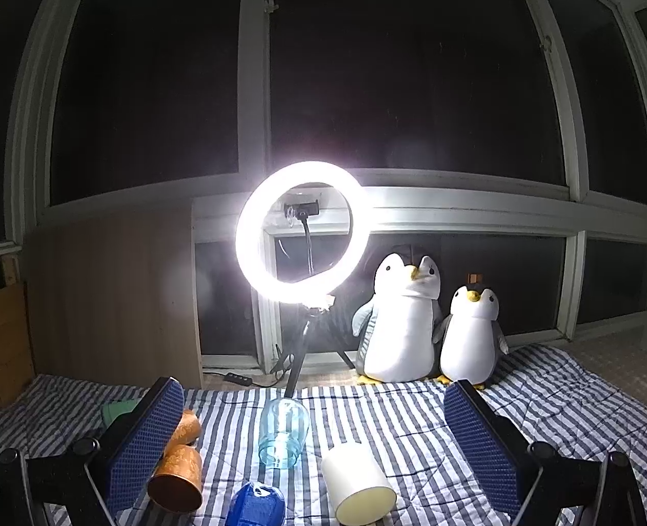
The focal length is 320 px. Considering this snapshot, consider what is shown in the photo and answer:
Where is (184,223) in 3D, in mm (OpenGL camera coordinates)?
(-295, 89, -626)

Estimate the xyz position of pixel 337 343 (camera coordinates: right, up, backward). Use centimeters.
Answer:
(3.5, -19.7, -76.1)

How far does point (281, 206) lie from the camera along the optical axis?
2.144 feet

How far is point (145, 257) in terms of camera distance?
0.62m

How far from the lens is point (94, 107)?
0.63 metres

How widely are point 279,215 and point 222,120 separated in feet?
0.89

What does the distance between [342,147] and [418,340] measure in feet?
1.52

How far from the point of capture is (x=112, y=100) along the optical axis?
628 millimetres

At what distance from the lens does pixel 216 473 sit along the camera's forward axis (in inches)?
14.66

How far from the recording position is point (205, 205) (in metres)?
0.65

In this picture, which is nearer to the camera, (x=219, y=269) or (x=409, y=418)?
(x=409, y=418)

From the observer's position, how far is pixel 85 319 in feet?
1.99

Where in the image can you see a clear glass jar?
[283,433]

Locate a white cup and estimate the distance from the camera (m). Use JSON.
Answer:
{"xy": [360, 485], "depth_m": 0.286}

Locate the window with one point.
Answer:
[413, 62]

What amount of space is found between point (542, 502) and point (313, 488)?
0.41 meters

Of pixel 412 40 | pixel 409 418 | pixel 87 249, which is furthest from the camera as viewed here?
pixel 412 40

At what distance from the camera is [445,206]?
2.227ft

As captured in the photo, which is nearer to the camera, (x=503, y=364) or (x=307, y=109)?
(x=503, y=364)

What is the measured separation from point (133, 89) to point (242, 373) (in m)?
0.80
